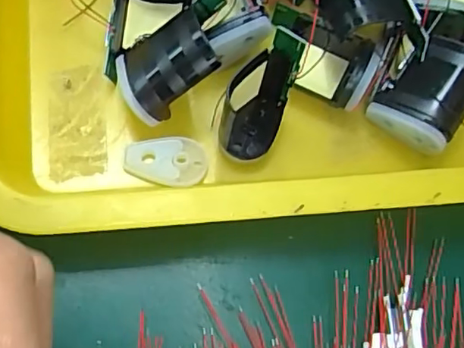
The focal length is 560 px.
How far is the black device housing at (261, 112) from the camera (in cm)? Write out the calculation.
Endpoints: (273, 49), (244, 162)
Physical span ~ 4.8 cm
Span in pixels = sqrt((273 - 244)**2 + (162 - 49)**2) = 117 px
Depth = focal length * physical span / span in pixels = 560 * 4.8 / 117 = 23.0 cm
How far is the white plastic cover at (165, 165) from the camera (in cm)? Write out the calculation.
Endpoints: (123, 163), (208, 163)
Physical span ~ 3.7 cm
Span in pixels = 208 - 123 = 85 px
Depth = focal length * physical span / span in pixels = 560 * 3.7 / 85 = 24.4 cm
